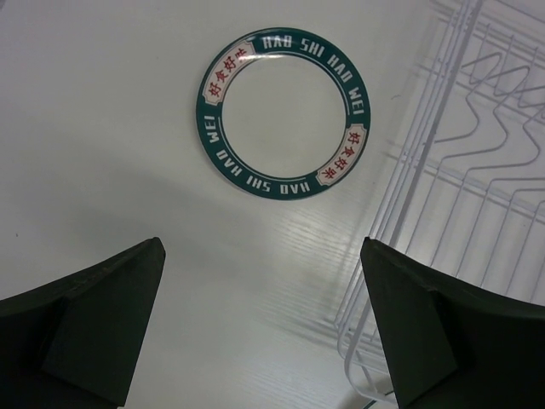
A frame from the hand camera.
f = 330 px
> What depth does the camera see the point at (324, 258) at? Answer in a sentence.
The distance between the lens and the point at (324, 258) is 356 mm.
> how far away is the point at (365, 170) from the camera in this shot
Answer in a sentence.
Looking through the camera, the point at (365, 170) is about 364 mm away.
> How far is the point at (404, 136) located from the point at (397, 54)? Answer in a sentence.
As the crow flies, the point at (404, 136) to the point at (397, 54) is 94 mm.
> Is the point at (501, 365) more distant from the camera than 100 mm? True or false?
False.
> 200 mm — is the point at (397, 54) closer than that to the camera? True or false?
False.
> Based on this photo, what's the distance between the point at (501, 365) and the point at (365, 170)? Answer in a sentence.
The segment joining the point at (501, 365) and the point at (365, 170) has a length of 316 mm.
